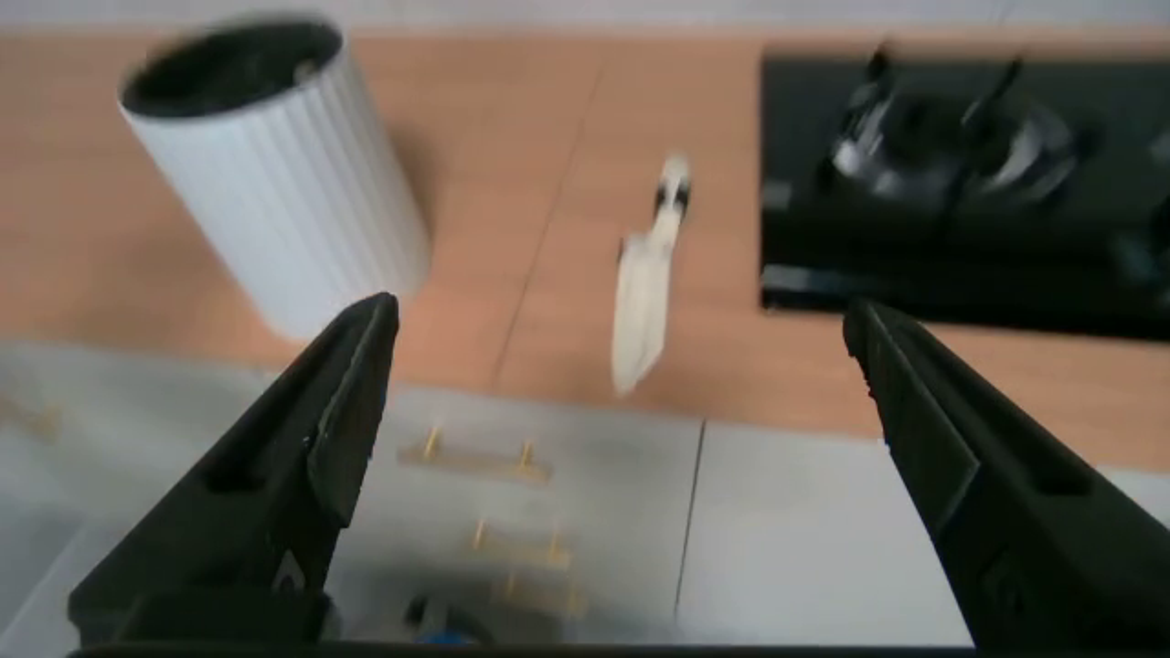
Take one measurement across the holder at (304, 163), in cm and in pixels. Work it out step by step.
True size ≈ 14.0 cm
Edges: (193, 216), (383, 127)
Size in pixels = √((383 − 193)² + (216 − 127)²) = 210 px
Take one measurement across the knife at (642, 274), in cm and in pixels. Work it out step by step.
True size ≈ 4.2 cm
Edges: (616, 270), (670, 279)
Size in pixels = √((670 − 616)² + (279 − 270)²) = 55 px
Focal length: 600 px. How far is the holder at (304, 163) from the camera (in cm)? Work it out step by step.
Depth = focal length × true size ÷ size in pixels = 600 × 14.0 ÷ 210 = 40.0 cm
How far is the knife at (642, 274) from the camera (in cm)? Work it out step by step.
Depth = focal length × true size ÷ size in pixels = 600 × 4.2 ÷ 55 = 45.8 cm
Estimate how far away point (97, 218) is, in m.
0.580
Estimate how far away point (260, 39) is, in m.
0.412
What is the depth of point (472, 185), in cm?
55.3
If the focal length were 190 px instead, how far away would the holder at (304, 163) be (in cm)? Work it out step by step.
Depth = focal length × true size ÷ size in pixels = 190 × 14.0 ÷ 210 = 12.7 cm
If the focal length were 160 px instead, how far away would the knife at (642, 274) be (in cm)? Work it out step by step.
Depth = focal length × true size ÷ size in pixels = 160 × 4.2 ÷ 55 = 12.2 cm
